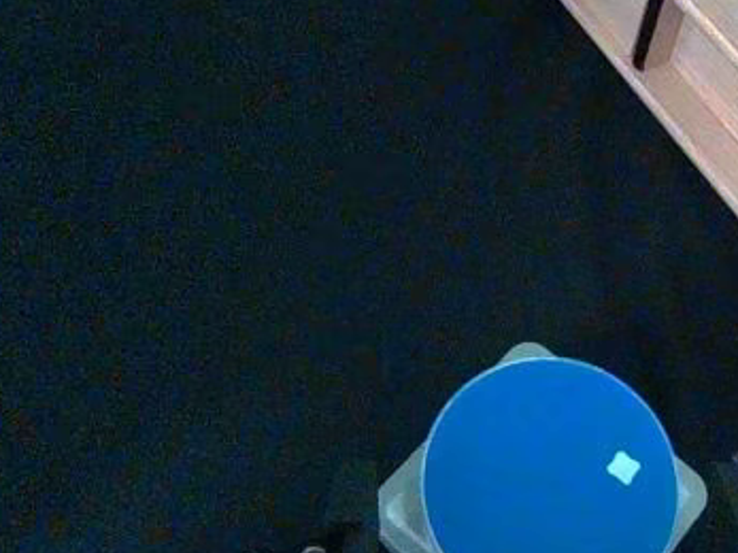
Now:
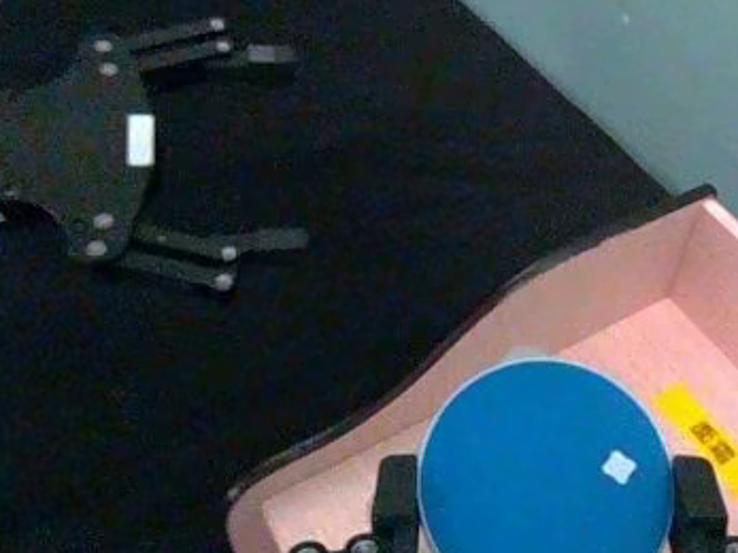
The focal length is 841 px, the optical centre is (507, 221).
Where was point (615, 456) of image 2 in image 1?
moved
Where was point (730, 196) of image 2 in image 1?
out of view
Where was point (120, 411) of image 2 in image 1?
out of view
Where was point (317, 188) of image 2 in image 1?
out of view
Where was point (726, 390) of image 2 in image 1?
out of view
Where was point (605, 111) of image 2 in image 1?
out of view
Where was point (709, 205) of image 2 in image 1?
out of view
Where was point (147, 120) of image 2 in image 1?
out of view
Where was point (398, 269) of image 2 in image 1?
out of view
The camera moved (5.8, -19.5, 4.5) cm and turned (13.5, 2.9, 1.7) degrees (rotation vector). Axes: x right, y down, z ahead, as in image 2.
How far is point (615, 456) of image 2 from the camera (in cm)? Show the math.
Match in image 1: it moved, so can't triangulate
Estimated depth ≈ 15.6 cm
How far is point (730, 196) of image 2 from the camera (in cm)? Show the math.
Match in image 1: out of view, so can't triangulate
Estimated depth ≈ 46.8 cm
